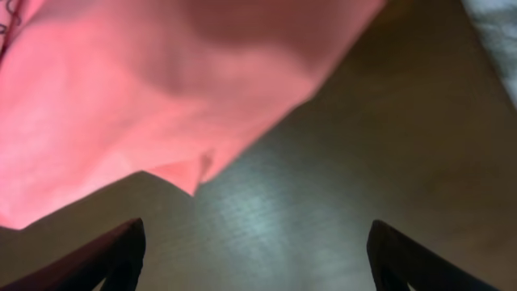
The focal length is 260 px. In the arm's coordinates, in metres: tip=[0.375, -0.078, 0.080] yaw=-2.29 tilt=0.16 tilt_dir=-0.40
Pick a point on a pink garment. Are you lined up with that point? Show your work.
Pink garment: pixel (148, 84)
Spot straight below the gripper: (263, 159)
Error right in the image ≈ -0.070 m
Error up in the image ≈ 0.051 m
Image right, in the arm's axes = (cos(yaw), sin(yaw)) = (cos(-2.29), sin(-2.29)) = (-0.659, -0.752)
Image up, in the arm's axes = (-sin(yaw), cos(yaw)) = (0.752, -0.659)
Move = error right · image right + error up · image up = -0.070 · (-0.659, -0.752) + 0.051 · (0.752, -0.659) = (0.084, 0.019) m
Target = tip + move = (0.375, -0.078) + (0.084, 0.019) = (0.459, -0.059) m
Distance to move = √(0.084² + 0.019²) = 0.086 m
Lined up (within 0.02 m)? 0.086 ≥ 0.02, so no
